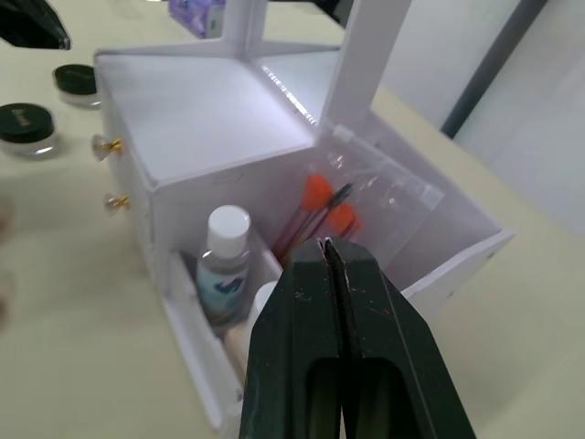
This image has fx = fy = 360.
> Would you say the small black round cap located at [25, 123] is farther from the viewer than the white cap located at [230, 221], or closer to the viewer?
A. farther
B. closer
A
> Tell me the move, in the camera's own directions (left/right, up/down, forward/back), that brings the small gold knob located at [102, 146] to where the white cap located at [230, 221] is.
A. 105 mm left, then 54 mm down, then 62 mm back
B. 105 mm right, then 54 mm down, then 62 mm back
C. 105 mm left, then 54 mm up, then 62 mm back
D. 105 mm right, then 54 mm up, then 62 mm back
B
> From this view, does the white cap located at [230, 221] appear wider than 42 mm?
A. Yes
B. No
B
> Considering only horizontal position, should the small black round cap located at [25, 123] be moved right or left to be centred in the frame?
A. right
B. left
A
> The direction from the white cap located at [230, 221] to the small black round cap located at [25, 123] in the image: down or up?
A. up
B. down
A
